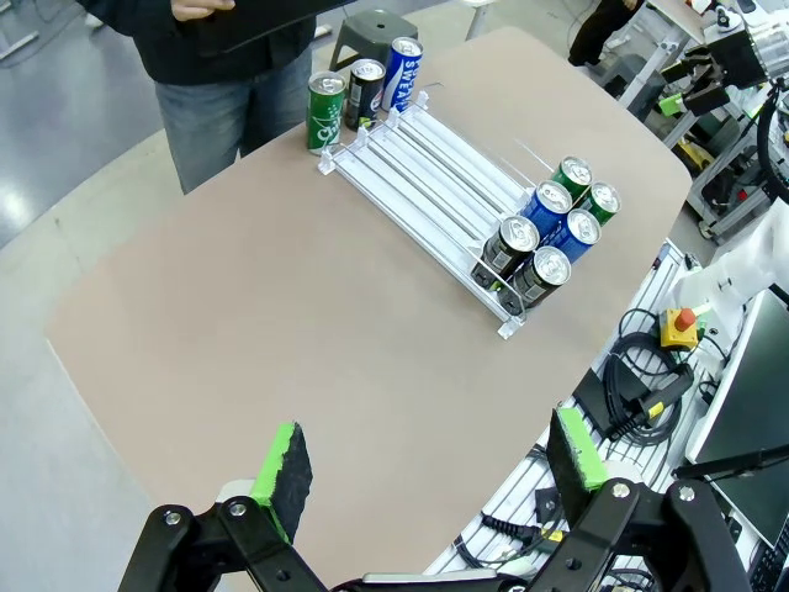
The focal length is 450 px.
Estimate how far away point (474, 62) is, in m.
0.844
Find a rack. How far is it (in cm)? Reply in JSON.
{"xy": [432, 181], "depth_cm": 68.2}
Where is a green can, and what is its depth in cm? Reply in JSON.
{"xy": [327, 85], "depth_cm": 55.9}
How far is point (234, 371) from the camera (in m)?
0.523
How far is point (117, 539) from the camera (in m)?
1.087
